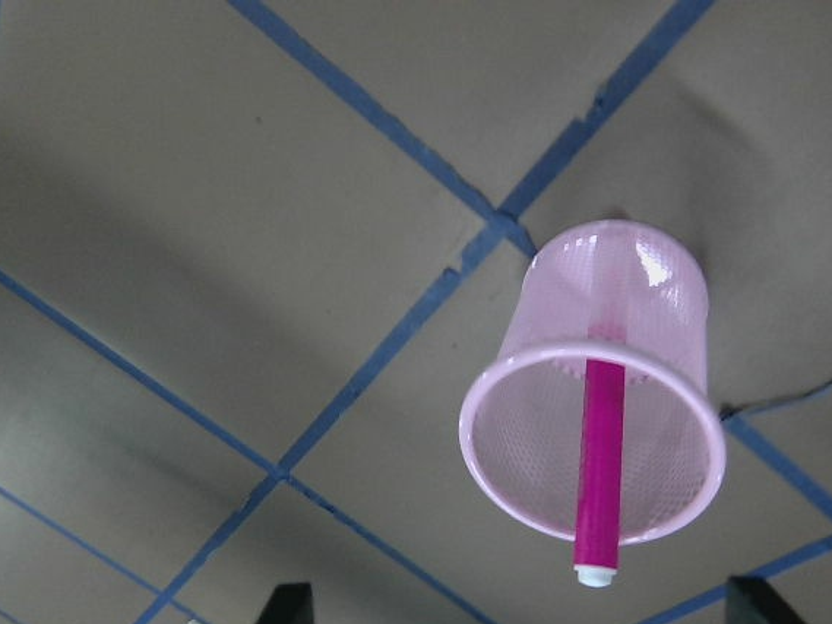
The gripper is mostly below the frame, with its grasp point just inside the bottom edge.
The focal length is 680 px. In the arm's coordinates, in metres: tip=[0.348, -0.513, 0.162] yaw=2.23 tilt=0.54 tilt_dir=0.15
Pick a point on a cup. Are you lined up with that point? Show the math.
Cup: at (639, 284)
Where the gripper would land: (580, 358)
Offset right in the picture ≈ 0.016 m
Offset up in the picture ≈ 0.023 m
Picture right, in the arm's axes = (cos(yaw), sin(yaw)) = (cos(2.23), sin(2.23)) = (-0.612, 0.790)
Picture up, in the arm's axes = (-sin(yaw), cos(yaw)) = (-0.790, -0.612)
Move = offset right × picture right + offset up × picture up = 0.016 × (-0.612, 0.790) + 0.023 × (-0.790, -0.612) = (-0.028, -0.001) m
Goal = tip + move = (0.348, -0.513) + (-0.028, -0.001) = (0.320, -0.514) m
Length of the move = √((-0.028)² + (-0.001)²) = 0.028 m
Lined up (within 0.02 m)? 0.028 ≥ 0.02, so no
